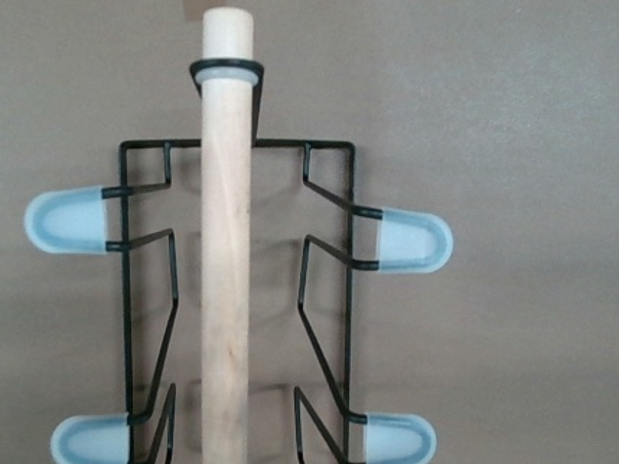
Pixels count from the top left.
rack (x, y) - [348, 332]
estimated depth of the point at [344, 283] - 32.8 cm
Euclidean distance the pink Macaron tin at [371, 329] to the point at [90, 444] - not found
